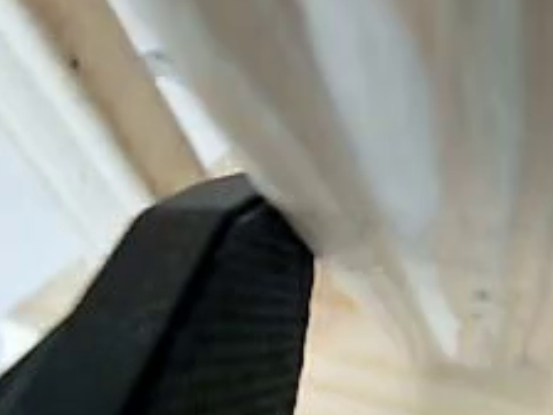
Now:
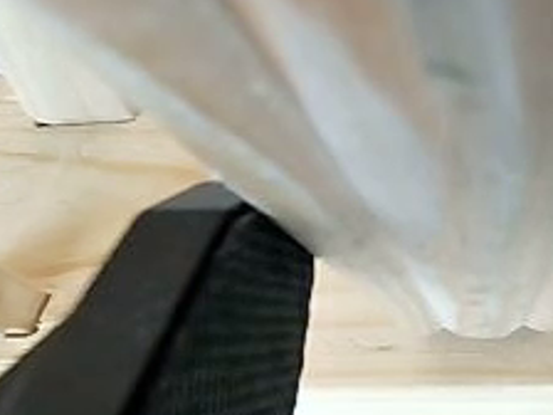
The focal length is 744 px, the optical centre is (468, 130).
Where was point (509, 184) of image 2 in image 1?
moved
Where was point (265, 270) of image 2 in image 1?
on the gripper
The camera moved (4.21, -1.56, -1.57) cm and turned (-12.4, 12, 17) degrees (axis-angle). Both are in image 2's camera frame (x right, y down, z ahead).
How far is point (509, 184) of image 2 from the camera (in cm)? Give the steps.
Match in image 1: it moved, so can't triangulate
Depth ≈ 6.8 cm
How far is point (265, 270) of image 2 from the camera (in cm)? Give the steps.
Match in image 1: it moves with the camera, so can't triangulate
Depth ≈ 7.8 cm
